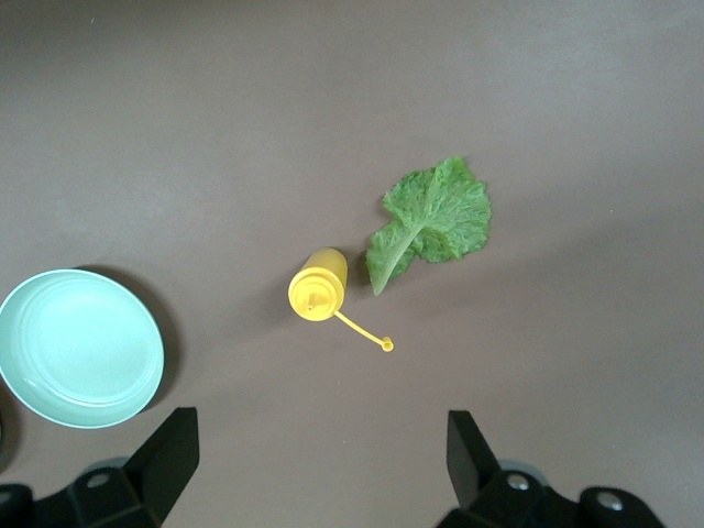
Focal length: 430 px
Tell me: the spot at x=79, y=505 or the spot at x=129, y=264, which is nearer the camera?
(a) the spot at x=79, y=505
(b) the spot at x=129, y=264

(a) the spot at x=79, y=505

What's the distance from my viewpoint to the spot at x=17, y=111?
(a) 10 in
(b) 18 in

(b) 18 in

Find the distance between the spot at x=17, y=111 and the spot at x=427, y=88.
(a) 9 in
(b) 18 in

(b) 18 in

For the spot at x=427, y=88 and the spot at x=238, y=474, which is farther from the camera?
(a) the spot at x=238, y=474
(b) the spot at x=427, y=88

(a) the spot at x=238, y=474

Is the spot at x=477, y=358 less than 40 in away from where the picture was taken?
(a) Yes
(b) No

(a) Yes

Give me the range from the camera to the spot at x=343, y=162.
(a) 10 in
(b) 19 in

(b) 19 in

